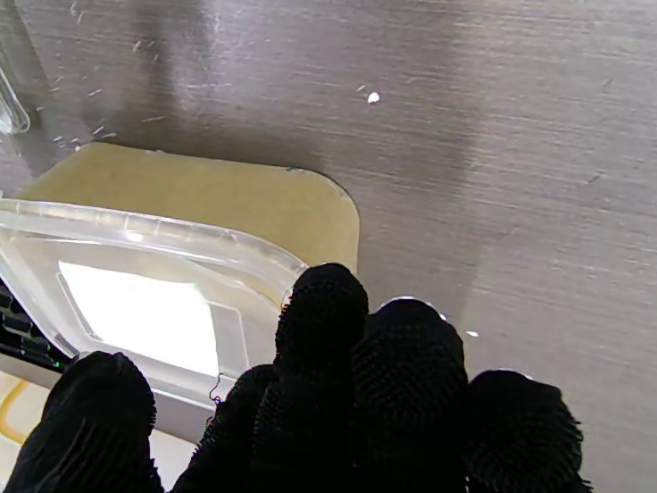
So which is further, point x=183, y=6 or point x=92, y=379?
Probably point x=183, y=6.

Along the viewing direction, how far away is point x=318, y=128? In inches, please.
Estimated at 7.4 inches.

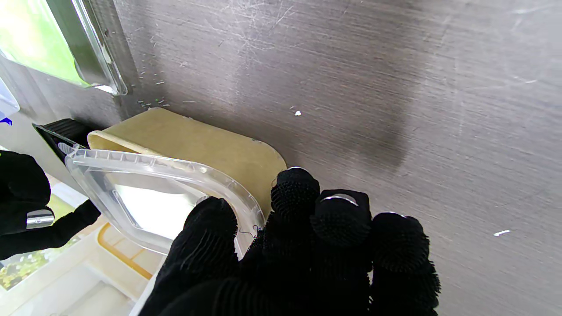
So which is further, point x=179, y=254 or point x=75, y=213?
Probably point x=75, y=213.

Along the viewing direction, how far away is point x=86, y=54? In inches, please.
Estimated at 7.6 inches.

